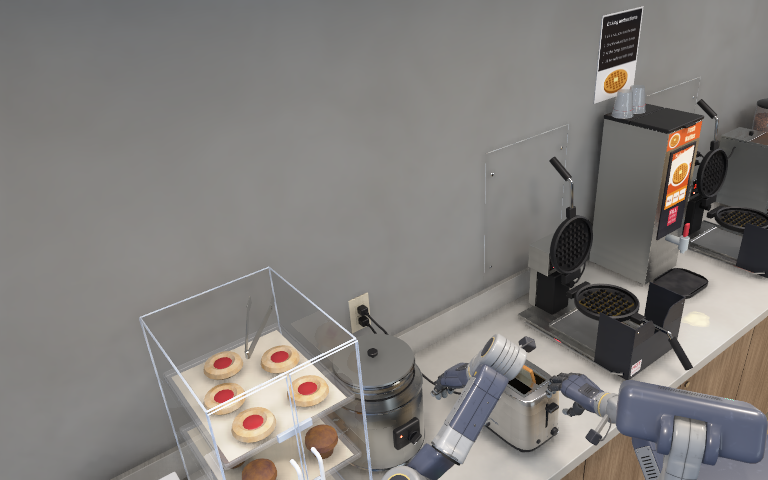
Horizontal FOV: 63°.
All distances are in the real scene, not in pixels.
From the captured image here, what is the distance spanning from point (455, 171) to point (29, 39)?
3.875ft

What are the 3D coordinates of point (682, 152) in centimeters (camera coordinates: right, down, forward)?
(103.0, -30.2, 214.6)

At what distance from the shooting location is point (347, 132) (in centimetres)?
162.8

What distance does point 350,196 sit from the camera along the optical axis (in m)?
1.709

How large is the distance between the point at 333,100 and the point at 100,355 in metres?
0.823

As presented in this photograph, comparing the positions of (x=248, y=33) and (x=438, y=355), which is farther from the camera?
(x=438, y=355)

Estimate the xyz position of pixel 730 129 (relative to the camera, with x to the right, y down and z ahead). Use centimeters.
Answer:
(163.3, -52.1, 292.9)

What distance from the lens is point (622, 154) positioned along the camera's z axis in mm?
2228

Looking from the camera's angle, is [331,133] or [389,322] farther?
[389,322]

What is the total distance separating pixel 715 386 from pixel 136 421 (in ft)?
6.291

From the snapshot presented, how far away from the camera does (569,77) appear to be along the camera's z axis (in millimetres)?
2091

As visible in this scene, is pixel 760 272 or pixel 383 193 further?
pixel 760 272

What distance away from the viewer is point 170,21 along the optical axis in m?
1.270

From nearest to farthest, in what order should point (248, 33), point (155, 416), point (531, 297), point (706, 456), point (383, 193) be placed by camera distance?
point (706, 456)
point (248, 33)
point (155, 416)
point (383, 193)
point (531, 297)

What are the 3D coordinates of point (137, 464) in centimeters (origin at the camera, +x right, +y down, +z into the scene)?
(-63.4, 57.7, 159.8)

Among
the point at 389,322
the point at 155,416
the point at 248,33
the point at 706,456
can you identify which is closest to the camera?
the point at 706,456

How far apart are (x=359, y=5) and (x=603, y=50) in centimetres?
103.3

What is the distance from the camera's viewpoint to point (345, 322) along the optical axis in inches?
73.42

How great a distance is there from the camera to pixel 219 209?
1.485 meters

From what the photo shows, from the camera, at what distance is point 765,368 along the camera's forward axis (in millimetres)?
2502

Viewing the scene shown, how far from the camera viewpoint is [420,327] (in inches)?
80.71

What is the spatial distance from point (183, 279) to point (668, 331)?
1399 millimetres

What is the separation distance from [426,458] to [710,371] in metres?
1.469
